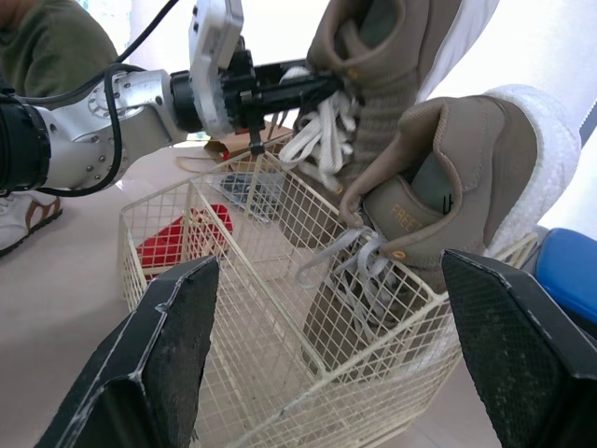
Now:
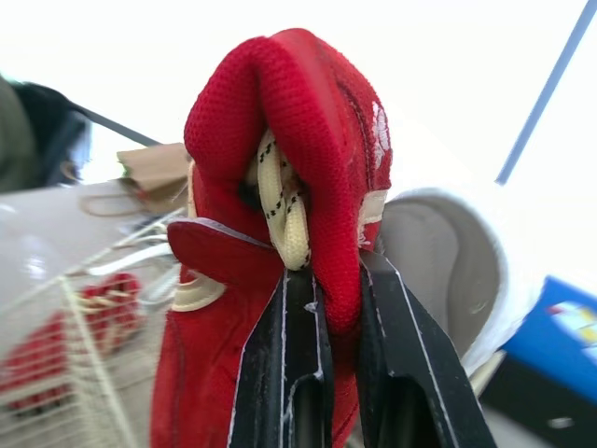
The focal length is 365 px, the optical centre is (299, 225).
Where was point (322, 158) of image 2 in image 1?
moved
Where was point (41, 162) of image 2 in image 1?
hidden
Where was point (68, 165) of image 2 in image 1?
hidden
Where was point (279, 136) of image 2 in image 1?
moved
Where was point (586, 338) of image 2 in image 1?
out of view
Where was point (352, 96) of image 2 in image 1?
moved
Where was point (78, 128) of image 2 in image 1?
hidden
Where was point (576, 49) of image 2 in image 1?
out of view
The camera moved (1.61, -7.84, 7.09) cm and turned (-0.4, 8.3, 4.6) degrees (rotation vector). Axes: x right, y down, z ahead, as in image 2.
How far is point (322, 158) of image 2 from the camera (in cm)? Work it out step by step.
Same point in image 1: it moved, so can't triangulate
Depth ~ 6.8 cm
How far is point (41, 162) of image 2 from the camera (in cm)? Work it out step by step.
Same point in image 1: hidden, so can't triangulate
Depth ~ 89.6 cm
